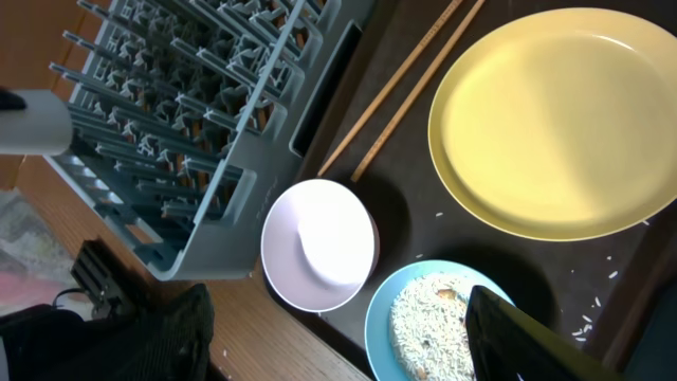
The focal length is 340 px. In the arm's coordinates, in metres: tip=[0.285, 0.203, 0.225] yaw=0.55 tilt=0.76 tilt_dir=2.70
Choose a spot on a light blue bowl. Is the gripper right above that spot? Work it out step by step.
Light blue bowl: pixel (374, 334)
Going straight down, the gripper lands at: (456, 275)
Offset right in the image ≈ -0.066 m
Offset up in the image ≈ -0.050 m
Image right, in the arm's axes = (cos(yaw), sin(yaw)) = (cos(0.55), sin(0.55)) = (0.853, 0.523)
Image up, in the arm's axes = (-sin(yaw), cos(yaw)) = (-0.523, 0.853)
Move = offset right × image right + offset up × image up = -0.066 × (0.853, 0.523) + (-0.050) × (-0.523, 0.853) = (-0.030, -0.077) m
Target = tip + move = (0.285, 0.203) + (-0.030, -0.077) = (0.255, 0.126) m
Distance to move = √((-0.030)² + (-0.077)²) = 0.083 m
Lined up (within 0.02 m)? 0.083 ≥ 0.02, so no
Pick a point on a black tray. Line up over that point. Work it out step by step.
Black tray: pixel (551, 274)
Going straight down, the gripper lands at: (456, 275)
Offset right in the image ≈ 0.068 m
Offset up in the image ≈ 0.003 m
Image right, in the arm's axes = (cos(yaw), sin(yaw)) = (cos(0.55), sin(0.55)) = (0.853, 0.523)
Image up, in the arm's axes = (-sin(yaw), cos(yaw)) = (-0.523, 0.853)
Move = offset right × image right + offset up × image up = 0.068 × (0.853, 0.523) + 0.003 × (-0.523, 0.853) = (0.056, 0.038) m
Target = tip + move = (0.285, 0.203) + (0.056, 0.038) = (0.341, 0.241) m
Distance to move = √(0.056² + 0.038²) = 0.068 m
Lined up to begin with (within 0.02 m)? 0.068 ≥ 0.02, so no
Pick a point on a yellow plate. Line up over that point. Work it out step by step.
Yellow plate: pixel (553, 125)
Going straight down, the gripper lands at: (456, 275)
Offset right in the image ≈ 0.080 m
Offset up in the image ≈ 0.121 m
Image right, in the arm's axes = (cos(yaw), sin(yaw)) = (cos(0.55), sin(0.55)) = (0.853, 0.523)
Image up, in the arm's axes = (-sin(yaw), cos(yaw)) = (-0.523, 0.853)
Move = offset right × image right + offset up × image up = 0.080 × (0.853, 0.523) + 0.121 × (-0.523, 0.853) = (0.005, 0.145) m
Target = tip + move = (0.285, 0.203) + (0.005, 0.145) = (0.290, 0.348) m
Distance to move = √(0.005² + 0.145²) = 0.145 m
Lined up to begin with (within 0.02 m)? 0.145 ≥ 0.02, so no
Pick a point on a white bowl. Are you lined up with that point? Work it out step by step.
White bowl: pixel (321, 234)
Going straight down, the gripper lands at: (456, 275)
Offset right in the image ≈ -0.136 m
Offset up in the image ≈ 0.036 m
Image right, in the arm's axes = (cos(yaw), sin(yaw)) = (cos(0.55), sin(0.55)) = (0.853, 0.523)
Image up, in the arm's axes = (-sin(yaw), cos(yaw)) = (-0.523, 0.853)
Move = offset right × image right + offset up × image up = -0.136 × (0.853, 0.523) + 0.036 × (-0.523, 0.853) = (-0.135, -0.040) m
Target = tip + move = (0.285, 0.203) + (-0.135, -0.040) = (0.150, 0.163) m
Distance to move = √((-0.135)² + (-0.040)²) = 0.141 m
Lined up (within 0.02 m)? 0.141 ≥ 0.02, so no
